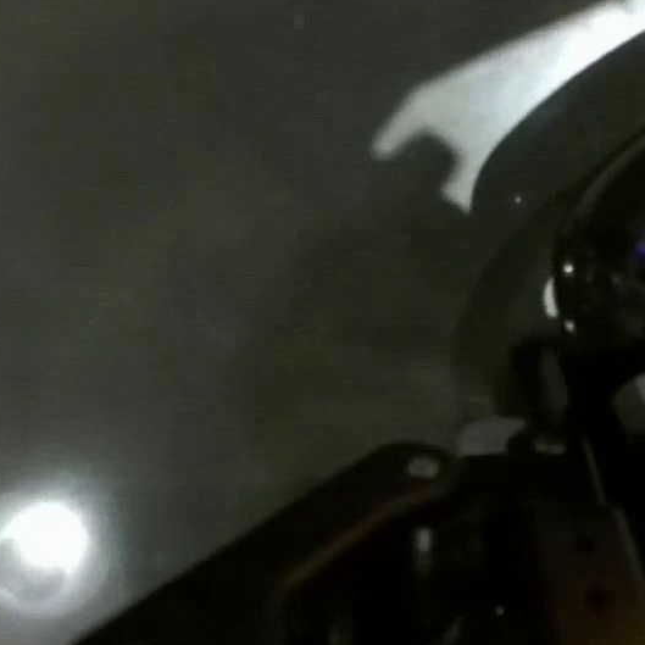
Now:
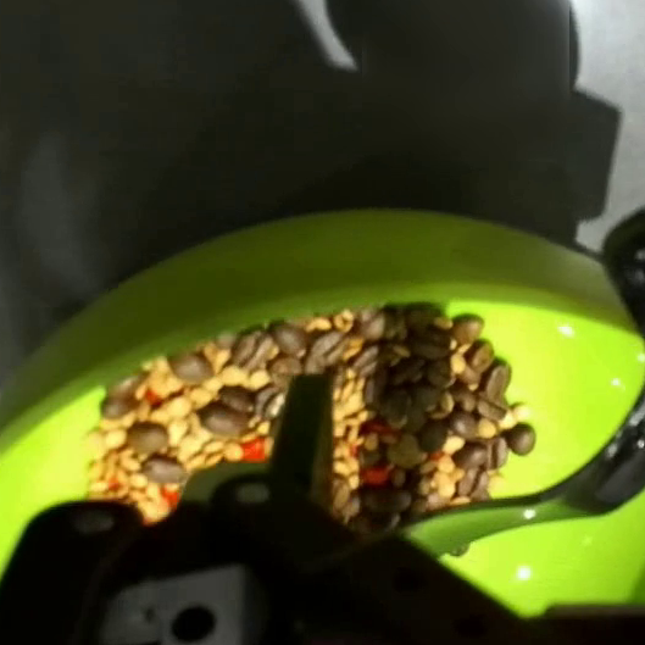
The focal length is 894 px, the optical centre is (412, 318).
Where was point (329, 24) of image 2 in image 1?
hidden
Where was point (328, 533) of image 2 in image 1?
on the gripper
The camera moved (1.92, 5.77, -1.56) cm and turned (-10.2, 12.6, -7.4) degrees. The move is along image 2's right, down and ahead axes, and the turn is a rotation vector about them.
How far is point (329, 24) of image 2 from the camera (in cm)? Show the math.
Same point in image 1: hidden, so can't triangulate
Depth by eye ≈ 19.9 cm
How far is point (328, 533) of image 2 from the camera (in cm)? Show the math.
Same point in image 1: it moves with the camera, so can't triangulate
Depth by eye ≈ 10.5 cm
